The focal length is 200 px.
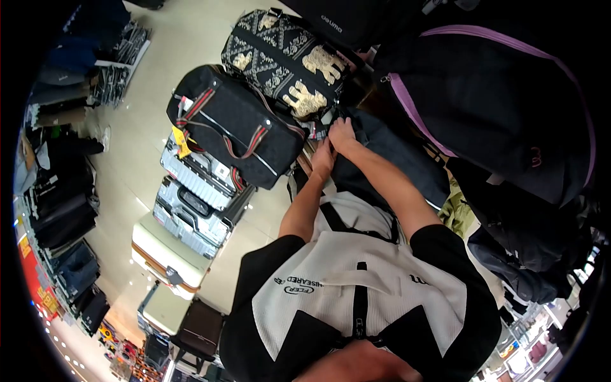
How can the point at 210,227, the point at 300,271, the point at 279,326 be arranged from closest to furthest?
the point at 279,326 < the point at 300,271 < the point at 210,227

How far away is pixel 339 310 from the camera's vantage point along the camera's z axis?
0.204m

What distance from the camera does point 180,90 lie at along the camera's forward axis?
46.3 centimetres

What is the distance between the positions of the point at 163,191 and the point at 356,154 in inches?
34.85

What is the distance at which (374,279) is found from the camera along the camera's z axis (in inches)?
9.05

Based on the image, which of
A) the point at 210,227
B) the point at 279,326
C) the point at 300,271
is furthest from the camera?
the point at 210,227

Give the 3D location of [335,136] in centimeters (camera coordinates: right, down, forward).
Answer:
(6.4, -16.9, 54.1)

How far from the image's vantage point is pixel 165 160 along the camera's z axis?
28.01 inches

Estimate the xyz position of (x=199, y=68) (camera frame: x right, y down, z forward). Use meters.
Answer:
(-0.371, -0.414, 0.458)

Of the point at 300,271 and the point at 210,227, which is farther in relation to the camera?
the point at 210,227

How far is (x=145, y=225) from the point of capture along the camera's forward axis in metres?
0.769

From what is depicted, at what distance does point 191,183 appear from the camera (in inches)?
29.79

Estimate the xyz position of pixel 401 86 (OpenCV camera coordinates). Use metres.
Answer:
(0.159, -0.197, 0.289)

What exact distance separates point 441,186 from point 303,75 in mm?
625

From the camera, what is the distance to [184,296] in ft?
2.970

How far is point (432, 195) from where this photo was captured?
0.641 m

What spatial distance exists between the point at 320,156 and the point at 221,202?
484 millimetres

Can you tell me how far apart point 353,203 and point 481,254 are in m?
0.633

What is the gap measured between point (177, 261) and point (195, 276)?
137 mm

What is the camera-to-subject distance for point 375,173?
389 mm

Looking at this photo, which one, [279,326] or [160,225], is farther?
[160,225]

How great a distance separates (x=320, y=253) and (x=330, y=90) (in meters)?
0.441
